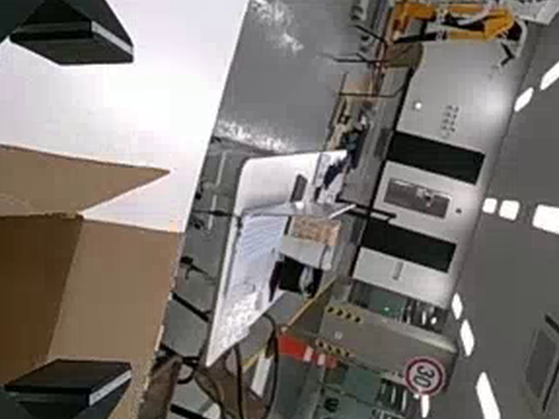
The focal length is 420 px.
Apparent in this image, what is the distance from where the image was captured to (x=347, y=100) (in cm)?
478.4

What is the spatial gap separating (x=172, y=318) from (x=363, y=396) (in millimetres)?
9038

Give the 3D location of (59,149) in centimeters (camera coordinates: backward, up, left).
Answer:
(-40.8, 5.5, 19.6)

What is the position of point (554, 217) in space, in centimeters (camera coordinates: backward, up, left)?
(-451.5, -9.0, -319.1)

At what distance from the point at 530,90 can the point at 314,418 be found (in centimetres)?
923.4

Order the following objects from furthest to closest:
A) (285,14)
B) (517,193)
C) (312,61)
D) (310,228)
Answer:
(517,193) > (312,61) > (285,14) > (310,228)

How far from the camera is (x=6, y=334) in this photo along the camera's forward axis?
30.4cm

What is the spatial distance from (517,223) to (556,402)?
11.712 feet

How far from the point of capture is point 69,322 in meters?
0.306

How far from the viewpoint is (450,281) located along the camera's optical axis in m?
9.644

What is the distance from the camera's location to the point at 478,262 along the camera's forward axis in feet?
26.491

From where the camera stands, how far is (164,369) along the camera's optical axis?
5.232 feet

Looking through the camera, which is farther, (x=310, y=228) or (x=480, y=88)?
(x=480, y=88)

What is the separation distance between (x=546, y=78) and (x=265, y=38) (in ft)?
21.475

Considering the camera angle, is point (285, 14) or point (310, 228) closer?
point (310, 228)

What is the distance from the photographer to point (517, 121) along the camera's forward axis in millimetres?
8428

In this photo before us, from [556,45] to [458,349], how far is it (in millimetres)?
5887

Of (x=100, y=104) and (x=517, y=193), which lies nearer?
(x=100, y=104)

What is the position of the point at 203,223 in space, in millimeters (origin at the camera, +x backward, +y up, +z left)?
(-2412, -76, 408)

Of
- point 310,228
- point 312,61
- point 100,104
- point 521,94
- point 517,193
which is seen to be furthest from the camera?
point 521,94

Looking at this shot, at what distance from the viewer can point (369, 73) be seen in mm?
5437

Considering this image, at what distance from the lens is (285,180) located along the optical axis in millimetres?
1373

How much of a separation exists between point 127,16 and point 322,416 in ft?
37.865
